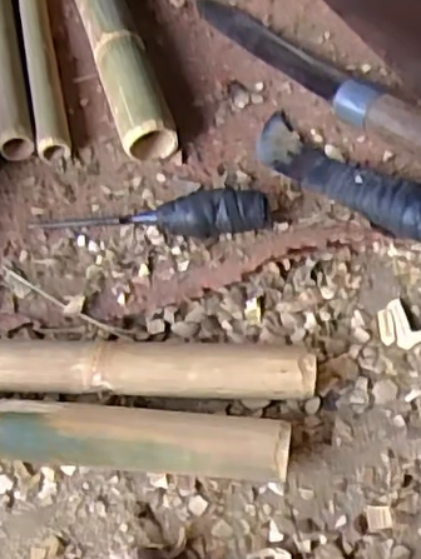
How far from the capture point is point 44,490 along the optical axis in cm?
54.0

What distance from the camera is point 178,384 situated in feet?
1.778

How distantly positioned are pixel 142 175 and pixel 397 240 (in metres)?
0.227

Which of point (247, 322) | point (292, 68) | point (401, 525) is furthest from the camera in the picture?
point (292, 68)

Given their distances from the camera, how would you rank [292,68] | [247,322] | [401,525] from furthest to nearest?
[292,68]
[247,322]
[401,525]

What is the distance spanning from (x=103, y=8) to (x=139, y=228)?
23.6cm

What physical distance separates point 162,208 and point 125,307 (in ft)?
0.296

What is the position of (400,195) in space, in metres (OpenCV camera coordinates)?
(0.150, -0.066, 0.605)

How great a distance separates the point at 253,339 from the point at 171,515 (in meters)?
0.146

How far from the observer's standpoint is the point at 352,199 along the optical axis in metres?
0.630

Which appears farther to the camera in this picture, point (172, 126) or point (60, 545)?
point (172, 126)

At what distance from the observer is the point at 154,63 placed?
2.455ft

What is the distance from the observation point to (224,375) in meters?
0.538

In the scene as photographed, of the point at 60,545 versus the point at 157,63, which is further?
the point at 157,63

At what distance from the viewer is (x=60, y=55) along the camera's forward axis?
0.768 m

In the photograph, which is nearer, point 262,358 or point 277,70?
point 262,358

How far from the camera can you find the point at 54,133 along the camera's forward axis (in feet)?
2.241

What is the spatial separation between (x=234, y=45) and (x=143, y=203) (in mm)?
201

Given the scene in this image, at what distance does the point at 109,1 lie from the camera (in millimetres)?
732

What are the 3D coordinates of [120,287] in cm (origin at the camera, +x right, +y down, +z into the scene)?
(-7.2, 0.6, 61.8)

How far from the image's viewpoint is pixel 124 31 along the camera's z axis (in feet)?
2.317

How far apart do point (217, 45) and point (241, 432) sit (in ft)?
1.347

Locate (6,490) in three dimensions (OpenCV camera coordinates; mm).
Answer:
(-143, 149, 541)
